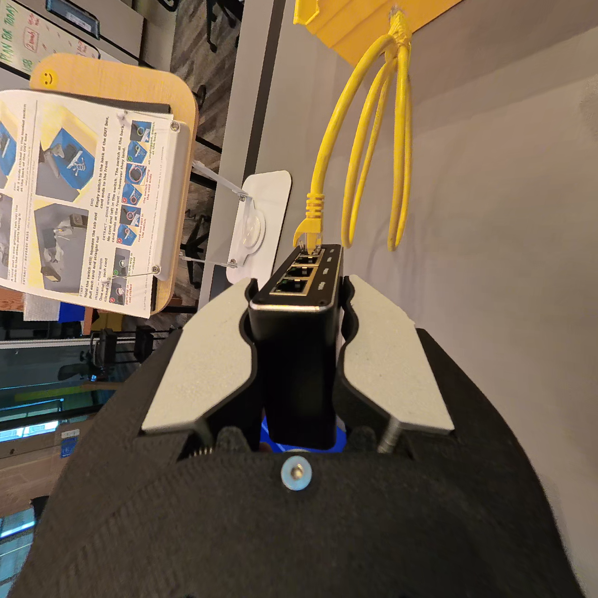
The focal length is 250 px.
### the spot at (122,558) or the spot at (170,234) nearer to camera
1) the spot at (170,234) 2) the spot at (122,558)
2

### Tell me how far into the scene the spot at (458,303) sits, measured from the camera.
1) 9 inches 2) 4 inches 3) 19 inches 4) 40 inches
1

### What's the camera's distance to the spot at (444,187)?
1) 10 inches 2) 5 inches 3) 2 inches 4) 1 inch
1

